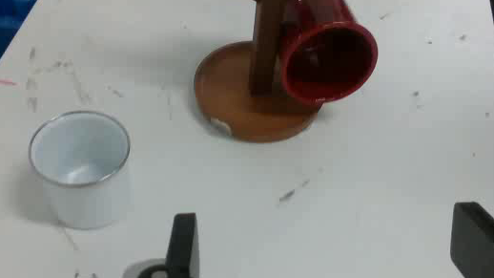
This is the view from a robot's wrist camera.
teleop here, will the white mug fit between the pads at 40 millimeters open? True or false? False
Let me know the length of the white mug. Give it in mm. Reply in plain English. I'd say 107 millimeters.
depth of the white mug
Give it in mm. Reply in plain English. Somewhere near 555 millimeters.
